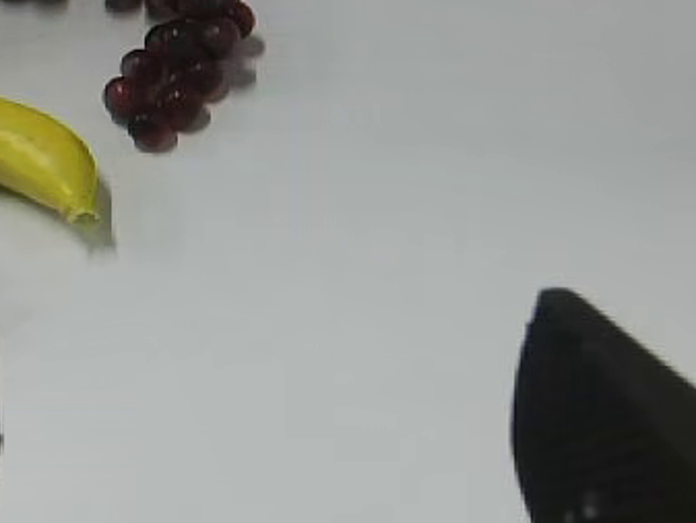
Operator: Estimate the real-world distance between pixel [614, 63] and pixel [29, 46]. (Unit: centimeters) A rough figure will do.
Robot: Estimated: 27 cm.
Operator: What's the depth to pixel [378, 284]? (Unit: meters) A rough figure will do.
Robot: About 0.40 m.
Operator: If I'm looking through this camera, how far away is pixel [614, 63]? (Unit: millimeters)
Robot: Somewhere near 470 mm.
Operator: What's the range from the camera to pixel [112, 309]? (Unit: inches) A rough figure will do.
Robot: Looks like 15 in.
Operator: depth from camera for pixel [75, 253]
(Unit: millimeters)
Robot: I'd estimate 394 mm.
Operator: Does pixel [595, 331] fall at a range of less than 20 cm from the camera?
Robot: Yes.
